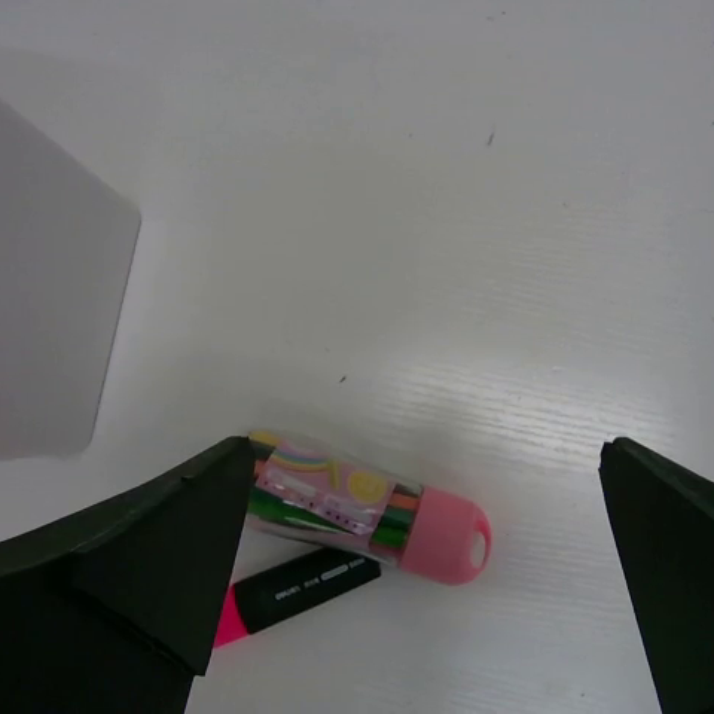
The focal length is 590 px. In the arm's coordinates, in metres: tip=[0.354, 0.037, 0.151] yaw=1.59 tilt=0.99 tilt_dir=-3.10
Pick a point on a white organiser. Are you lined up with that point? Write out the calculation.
White organiser: pixel (43, 237)
Going straight down, the gripper lands at: (438, 444)
Error right in the image ~ -0.169 m
Error up in the image ~ 0.091 m
Image right, in the arm's axes = (cos(yaw), sin(yaw)) = (cos(1.59), sin(1.59)) = (-0.019, 1.000)
Image up, in the arm's axes = (-sin(yaw), cos(yaw)) = (-1.000, -0.019)
Move = error right * image right + error up * image up = -0.169 * (-0.019, 1.000) + 0.091 * (-1.000, -0.019) = (-0.088, -0.171) m
New position = tip + move = (0.354, 0.037) + (-0.088, -0.171) = (0.266, -0.134) m
Distance to move = sqrt((-0.088)**2 + (-0.171)**2) = 0.192 m
Lined up (within 0.02 m)? 0.192 >= 0.02, so no
